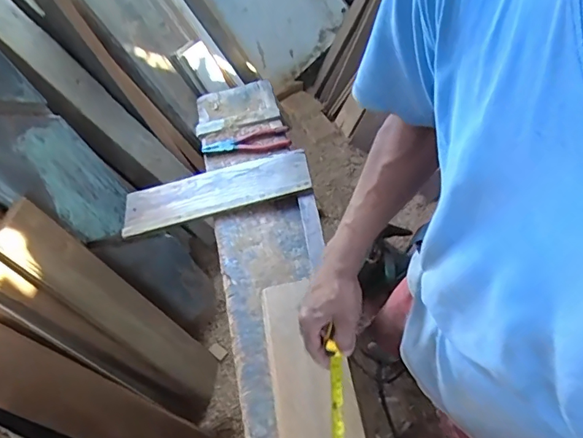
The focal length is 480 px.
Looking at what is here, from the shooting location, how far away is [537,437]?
474 mm

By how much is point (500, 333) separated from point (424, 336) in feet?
0.688

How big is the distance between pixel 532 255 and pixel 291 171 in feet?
2.353

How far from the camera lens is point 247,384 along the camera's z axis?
775 millimetres

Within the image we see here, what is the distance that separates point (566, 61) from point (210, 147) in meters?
0.951

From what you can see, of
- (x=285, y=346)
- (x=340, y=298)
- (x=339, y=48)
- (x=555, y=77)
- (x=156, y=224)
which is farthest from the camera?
(x=339, y=48)

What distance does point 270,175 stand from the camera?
1.014 meters

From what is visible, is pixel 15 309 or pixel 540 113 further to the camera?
pixel 15 309

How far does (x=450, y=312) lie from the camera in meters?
0.431

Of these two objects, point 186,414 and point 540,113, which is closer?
point 540,113

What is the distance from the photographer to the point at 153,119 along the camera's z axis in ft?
4.698

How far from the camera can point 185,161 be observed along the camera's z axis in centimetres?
146.1

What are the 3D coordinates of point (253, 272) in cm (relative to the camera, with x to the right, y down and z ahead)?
(-7.0, 9.9, 89.8)

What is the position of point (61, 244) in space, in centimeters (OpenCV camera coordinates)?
(-44.9, 5.0, 94.2)

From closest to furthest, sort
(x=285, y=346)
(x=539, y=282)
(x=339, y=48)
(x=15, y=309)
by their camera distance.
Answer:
(x=539, y=282)
(x=285, y=346)
(x=15, y=309)
(x=339, y=48)

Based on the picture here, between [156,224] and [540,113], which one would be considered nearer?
[540,113]

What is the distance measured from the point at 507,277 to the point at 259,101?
940 millimetres

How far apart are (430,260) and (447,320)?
2.24 inches

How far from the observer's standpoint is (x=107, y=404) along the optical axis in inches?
40.34

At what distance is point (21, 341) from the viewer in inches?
35.07

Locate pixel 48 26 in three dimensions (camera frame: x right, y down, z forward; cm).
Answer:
(-56.1, -44.4, 111.1)

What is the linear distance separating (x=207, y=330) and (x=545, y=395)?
1149 mm

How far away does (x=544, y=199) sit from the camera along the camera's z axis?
0.895ft
